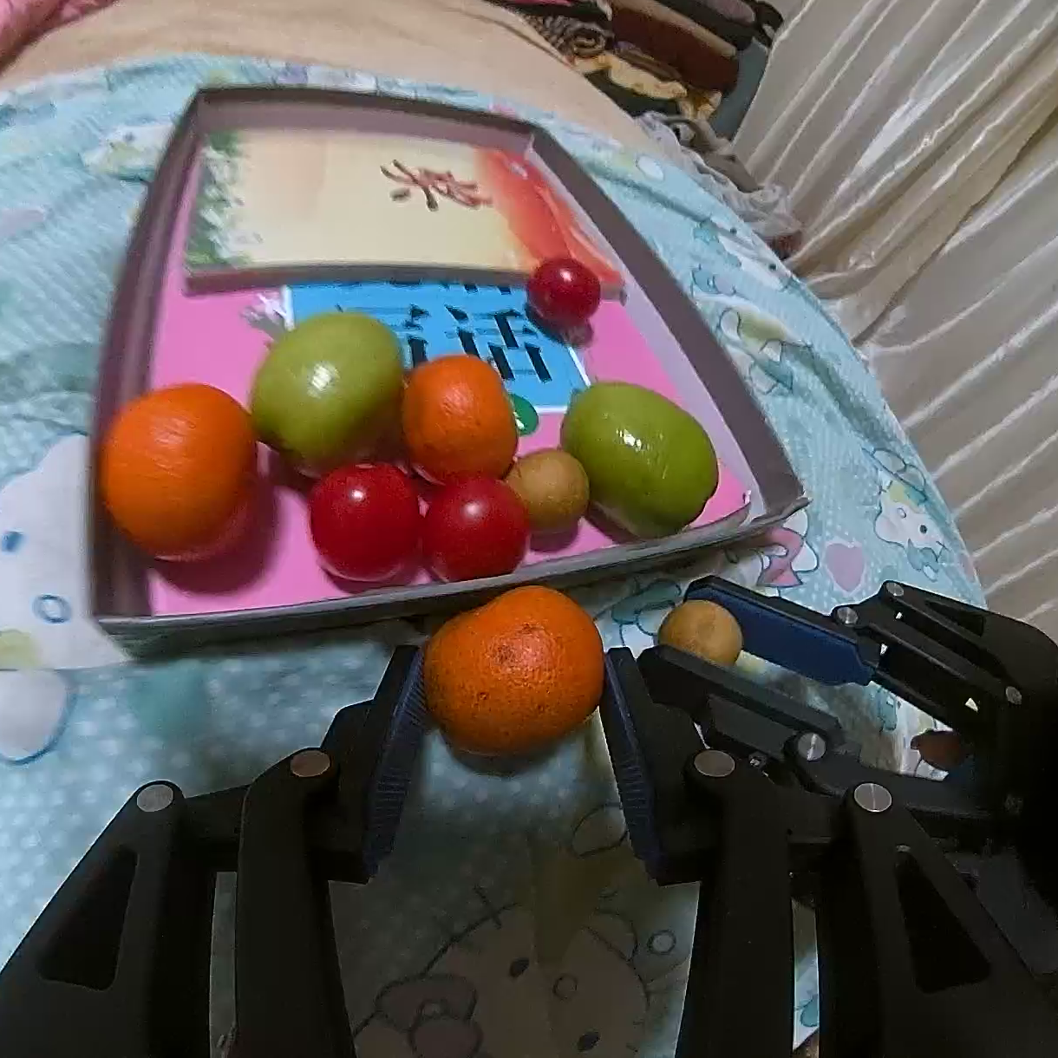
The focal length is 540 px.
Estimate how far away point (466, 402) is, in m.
0.135
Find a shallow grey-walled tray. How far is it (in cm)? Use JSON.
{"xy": [131, 296], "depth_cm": 12.2}
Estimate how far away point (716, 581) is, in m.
0.145
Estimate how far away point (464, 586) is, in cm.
11.3
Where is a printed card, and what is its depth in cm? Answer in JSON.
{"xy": [356, 200], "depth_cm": 19.9}
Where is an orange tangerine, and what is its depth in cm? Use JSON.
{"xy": [514, 669], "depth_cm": 10.1}
